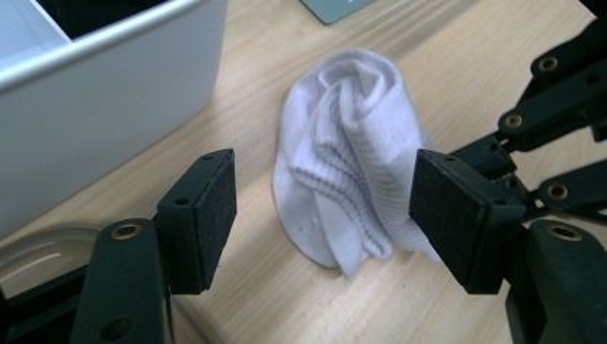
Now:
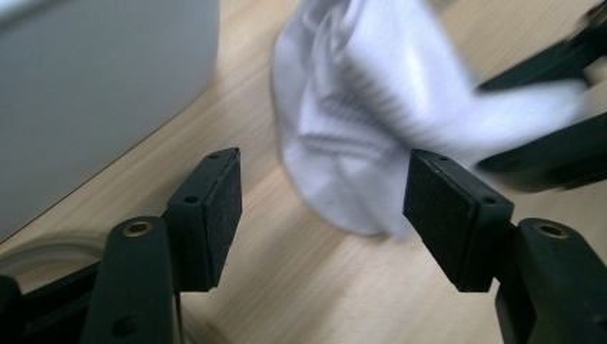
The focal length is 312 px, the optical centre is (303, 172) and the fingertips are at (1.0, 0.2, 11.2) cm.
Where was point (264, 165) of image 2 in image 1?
[249, 174]
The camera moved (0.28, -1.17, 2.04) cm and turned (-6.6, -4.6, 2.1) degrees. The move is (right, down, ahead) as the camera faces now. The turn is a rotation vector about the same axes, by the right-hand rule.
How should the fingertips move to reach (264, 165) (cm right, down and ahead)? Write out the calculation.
Same point in image 1: (249, 174)
Lens distortion: small
Corrected for the turn = (249, 174) rotated by (6.6, 4.6, -2.1) degrees = (274, 140)
Disparity in y = 140 - 165 = -25 px
Pixels from centre = 140 - 172 = -32 px
Depth = (focal length * move down - pixels from centre * move ahead) / disparity = (312 * (-1.17) - (-32) * 2.04) / (-25) = (-365.04 - (-65.28)) / (-25) = -299.76 / (-25) = 12.0 cm
Right of the camera = (x - centre x) * depth / focal length = (264 - 303) * 12.0 / 312 = -1.5 cm
Down from the camera = (y - centre y) * depth / focal length = (165 - 172) * 12.0 / 312 = -0.3 cm
From the fingertips = (right, down, depth) - fingertips = (-1.5, -0.3, 12.0) - (1.0, 0.2, 11.2) = (-2.5, -0.5, 0.8) cm
Between the fingers? maybe
